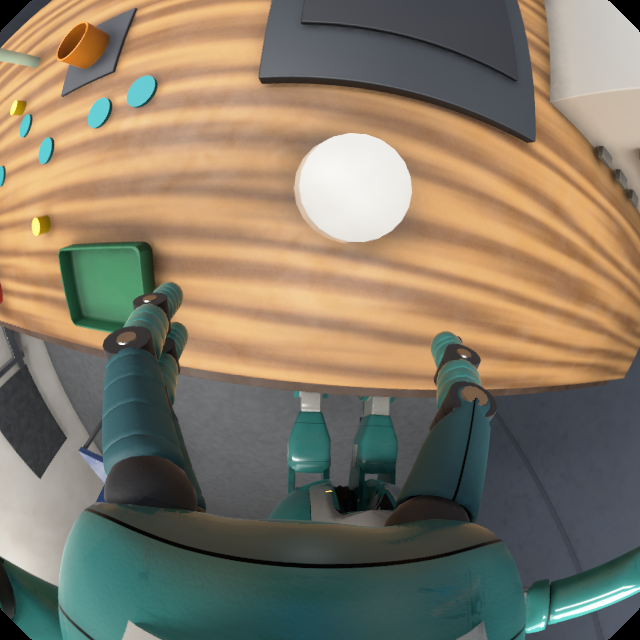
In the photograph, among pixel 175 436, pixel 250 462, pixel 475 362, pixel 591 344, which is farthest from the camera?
pixel 250 462

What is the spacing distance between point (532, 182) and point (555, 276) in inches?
4.96

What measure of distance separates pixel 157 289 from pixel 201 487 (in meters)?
2.548

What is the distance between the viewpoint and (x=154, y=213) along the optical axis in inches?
7.90

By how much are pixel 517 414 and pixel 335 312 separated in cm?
143.5

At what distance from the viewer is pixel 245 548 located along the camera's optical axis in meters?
0.023

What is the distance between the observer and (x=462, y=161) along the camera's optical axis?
184mm

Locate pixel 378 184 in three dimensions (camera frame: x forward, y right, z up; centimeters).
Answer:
(12.6, 3.2, 7.4)

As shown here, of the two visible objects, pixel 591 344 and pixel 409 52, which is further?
pixel 591 344

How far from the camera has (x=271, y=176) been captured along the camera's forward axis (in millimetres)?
194

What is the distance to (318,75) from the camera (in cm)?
14.1

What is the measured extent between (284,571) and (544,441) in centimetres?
146.3

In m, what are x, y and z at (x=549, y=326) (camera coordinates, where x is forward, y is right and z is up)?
(0.263, 0.321, -0.009)

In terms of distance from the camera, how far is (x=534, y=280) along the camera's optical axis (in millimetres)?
235

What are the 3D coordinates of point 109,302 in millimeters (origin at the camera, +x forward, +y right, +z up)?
(236, -249, 21)

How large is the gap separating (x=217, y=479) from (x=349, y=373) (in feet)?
7.024

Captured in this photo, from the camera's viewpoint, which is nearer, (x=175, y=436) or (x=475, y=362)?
(x=175, y=436)

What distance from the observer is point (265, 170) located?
191 mm

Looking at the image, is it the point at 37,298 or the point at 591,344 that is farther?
the point at 591,344

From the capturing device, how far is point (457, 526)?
0.102ft

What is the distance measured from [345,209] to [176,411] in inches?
66.22

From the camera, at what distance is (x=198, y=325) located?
0.835ft

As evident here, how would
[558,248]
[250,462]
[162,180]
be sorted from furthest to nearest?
[250,462] → [558,248] → [162,180]
